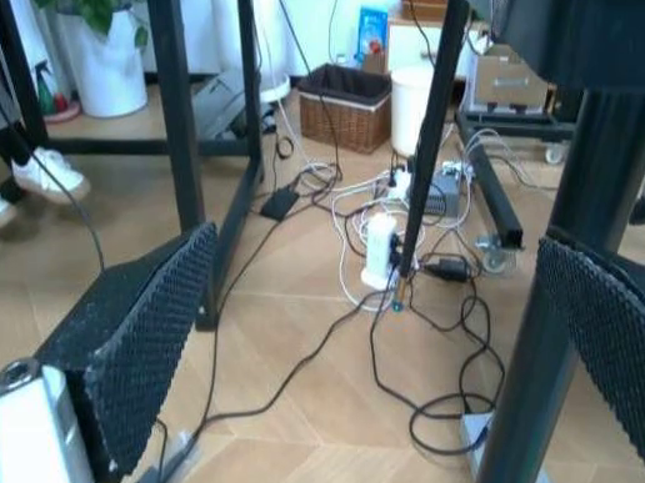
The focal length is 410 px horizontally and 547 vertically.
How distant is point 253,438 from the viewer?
91.8 cm

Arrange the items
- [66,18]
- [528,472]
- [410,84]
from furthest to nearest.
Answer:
[66,18] → [410,84] → [528,472]

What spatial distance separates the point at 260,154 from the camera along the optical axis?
67.49 inches

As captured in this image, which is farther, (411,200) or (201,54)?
(201,54)

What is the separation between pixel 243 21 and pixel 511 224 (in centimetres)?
107.0

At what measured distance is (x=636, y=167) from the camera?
243mm

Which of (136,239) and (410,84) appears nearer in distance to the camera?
(136,239)

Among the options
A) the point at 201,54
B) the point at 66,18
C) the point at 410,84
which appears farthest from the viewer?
the point at 201,54

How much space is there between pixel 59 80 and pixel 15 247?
1150 mm

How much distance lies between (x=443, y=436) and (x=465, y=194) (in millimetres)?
965

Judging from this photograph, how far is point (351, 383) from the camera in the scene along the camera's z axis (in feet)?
3.333

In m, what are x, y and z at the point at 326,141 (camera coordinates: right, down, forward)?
(0.028, -0.374, 2.024)

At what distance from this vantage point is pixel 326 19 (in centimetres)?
250.2

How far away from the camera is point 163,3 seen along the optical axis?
2.644 feet

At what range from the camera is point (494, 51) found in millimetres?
1957

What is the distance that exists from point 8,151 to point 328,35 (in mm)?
1770

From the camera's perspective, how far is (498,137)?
6.676 feet

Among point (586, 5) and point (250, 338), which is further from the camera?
point (250, 338)

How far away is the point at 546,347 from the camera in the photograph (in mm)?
306

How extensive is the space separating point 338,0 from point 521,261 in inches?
67.04

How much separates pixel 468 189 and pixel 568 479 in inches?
40.70

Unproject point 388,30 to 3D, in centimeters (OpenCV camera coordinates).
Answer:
(36.2, -86.1, 217.4)

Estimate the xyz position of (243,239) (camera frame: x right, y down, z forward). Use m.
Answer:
(-0.277, -0.007, 1.461)
